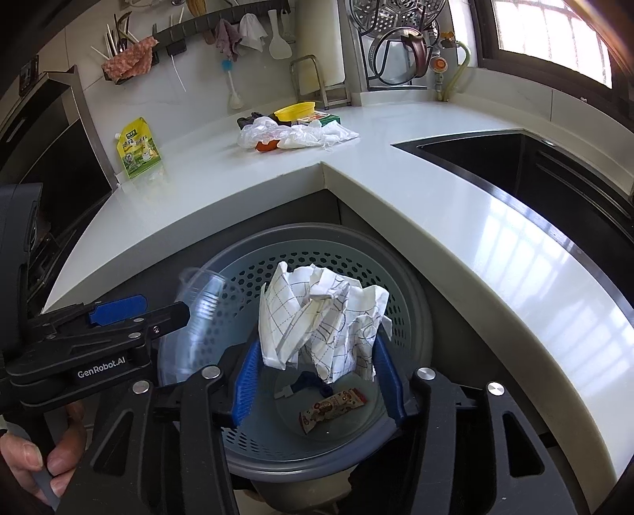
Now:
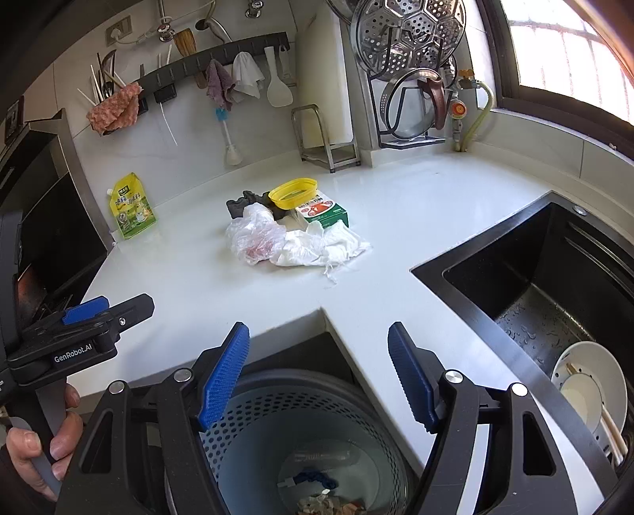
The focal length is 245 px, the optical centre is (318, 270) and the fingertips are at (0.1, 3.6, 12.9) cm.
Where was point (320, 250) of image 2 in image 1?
[319, 135]
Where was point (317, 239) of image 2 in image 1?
[317, 129]
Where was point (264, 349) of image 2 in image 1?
[273, 198]
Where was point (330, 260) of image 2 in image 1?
[327, 140]
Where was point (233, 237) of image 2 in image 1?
[246, 134]
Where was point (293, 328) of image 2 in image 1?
[298, 178]
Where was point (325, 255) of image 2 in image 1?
[322, 138]
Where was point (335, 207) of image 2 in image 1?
[330, 116]
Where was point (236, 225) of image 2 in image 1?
[248, 128]
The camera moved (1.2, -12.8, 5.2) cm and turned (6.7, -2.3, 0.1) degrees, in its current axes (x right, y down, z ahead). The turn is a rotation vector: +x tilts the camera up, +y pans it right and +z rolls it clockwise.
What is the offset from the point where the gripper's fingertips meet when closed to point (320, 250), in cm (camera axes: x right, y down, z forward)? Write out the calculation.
Same point in image 1: (319, 135)
Lens distortion: too large to triangulate
Depth by eye ≈ 27.1 cm
Right of the camera = (x − centre x) × depth ÷ focal length = (320 − 318) × 27.1 ÷ 245 = 0.2 cm
Down from the camera = (y − centre y) × depth ÷ focal length = (250 − 270) × 27.1 ÷ 245 = -2.2 cm
Offset = (right, down, depth) − fingertips = (0.2, -2.2, 27.1) − (0.1, 3.6, 12.9) = (0.1, -5.8, 14.2) cm
Would closing now pinch that exact spot? no
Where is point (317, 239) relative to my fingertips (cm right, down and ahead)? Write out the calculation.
Same point in image 1: (317, 129)
Lens distortion: too large to triangulate
Depth by eye ≈ 27.5 cm
Right of the camera = (x − centre x) × depth ÷ focal length = (317 − 318) × 27.5 ÷ 245 = -0.1 cm
Down from the camera = (y − centre y) × depth ÷ focal length = (239 − 270) × 27.5 ÷ 245 = -3.5 cm
Offset = (right, down, depth) − fingertips = (-0.1, -3.5, 27.5) − (0.1, 3.6, 12.9) = (-0.2, -7.1, 14.6) cm
Would closing now pinch that exact spot? no
